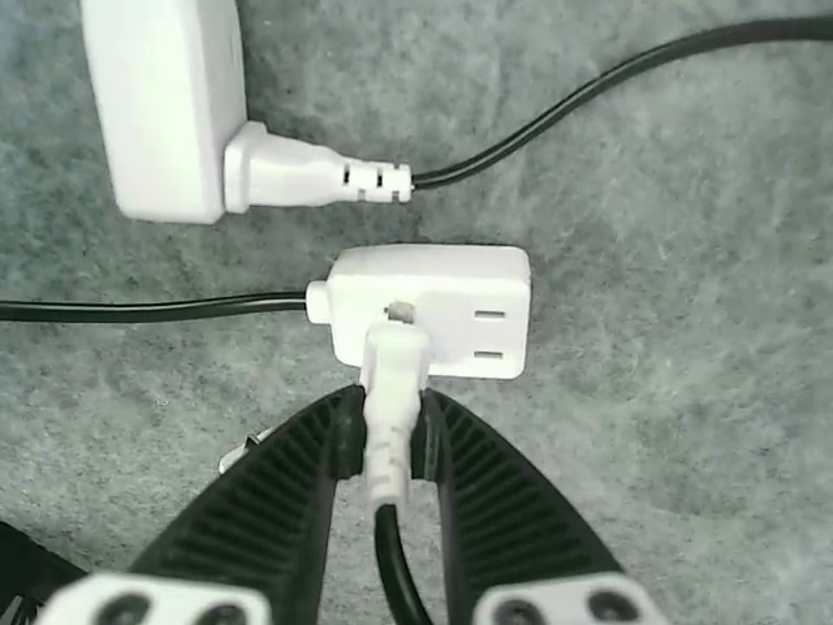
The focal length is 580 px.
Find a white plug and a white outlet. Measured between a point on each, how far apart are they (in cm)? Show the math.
White plug: pixel (392, 378), depth ≈ 12.8 cm
White outlet: pixel (449, 306), depth ≈ 13.9 cm
Offset in the image plane ≈ 2.0 cm
Depth offset = 13.9 - 12.8 = 1.1 cm
Distance = √(offset in the image plane² + depth offset²) = √(2.0² + 1.1²) = 2.3 cm
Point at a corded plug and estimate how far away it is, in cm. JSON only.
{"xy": [293, 176], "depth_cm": 12.3}
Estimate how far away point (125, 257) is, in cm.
16.0
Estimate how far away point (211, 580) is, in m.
0.073
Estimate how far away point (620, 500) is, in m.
0.196
